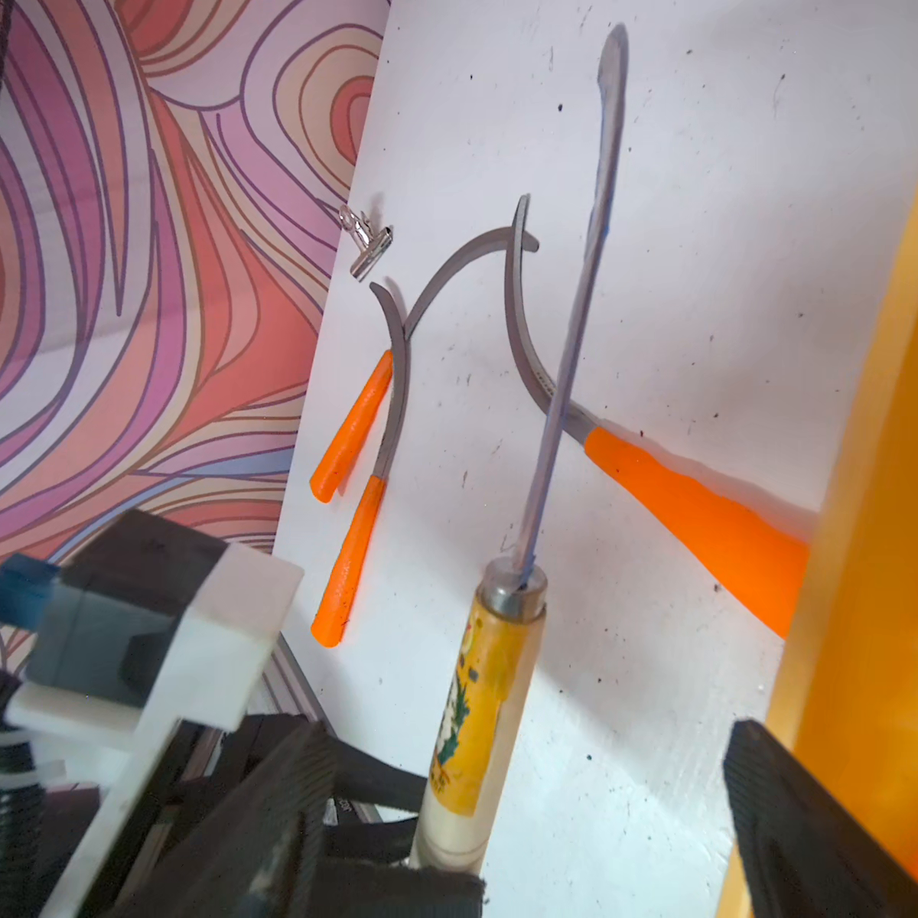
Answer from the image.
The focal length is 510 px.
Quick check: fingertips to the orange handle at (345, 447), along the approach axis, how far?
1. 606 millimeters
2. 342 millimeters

2. 342 millimeters

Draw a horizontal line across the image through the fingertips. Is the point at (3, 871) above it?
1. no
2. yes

1. no

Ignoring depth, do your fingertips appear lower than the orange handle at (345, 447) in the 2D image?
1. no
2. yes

2. yes

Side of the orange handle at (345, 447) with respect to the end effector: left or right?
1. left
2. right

1. left

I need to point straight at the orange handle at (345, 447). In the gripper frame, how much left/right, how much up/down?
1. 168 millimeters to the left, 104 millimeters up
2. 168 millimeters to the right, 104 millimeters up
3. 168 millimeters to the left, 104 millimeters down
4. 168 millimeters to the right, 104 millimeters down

3. 168 millimeters to the left, 104 millimeters down

